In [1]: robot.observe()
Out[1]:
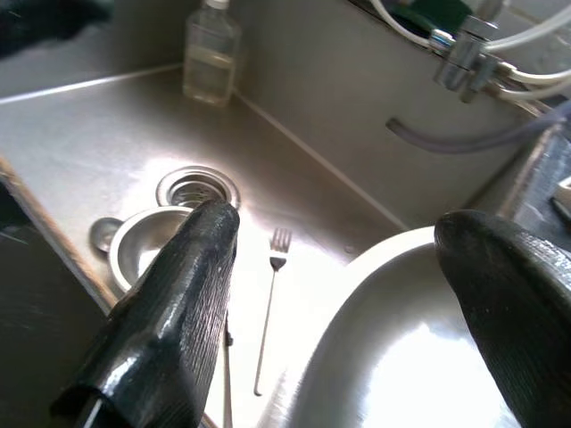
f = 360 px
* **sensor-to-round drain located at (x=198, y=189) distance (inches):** 19.2
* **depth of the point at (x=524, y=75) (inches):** 10.5
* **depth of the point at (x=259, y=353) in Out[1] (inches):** 14.0
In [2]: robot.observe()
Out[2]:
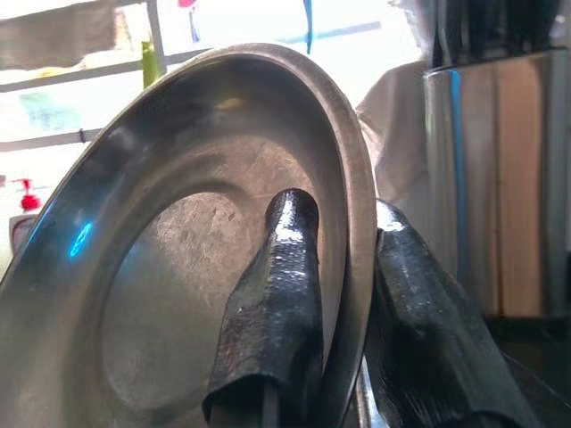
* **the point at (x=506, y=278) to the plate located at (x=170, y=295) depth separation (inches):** 6.2
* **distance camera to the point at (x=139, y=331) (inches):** 6.1
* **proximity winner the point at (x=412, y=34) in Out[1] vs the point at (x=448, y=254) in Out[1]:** point at (x=448, y=254) in Out[1]
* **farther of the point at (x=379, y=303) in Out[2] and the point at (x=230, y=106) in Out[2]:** point at (x=230, y=106) in Out[2]
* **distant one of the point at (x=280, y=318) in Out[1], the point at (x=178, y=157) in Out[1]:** point at (x=178, y=157) in Out[1]
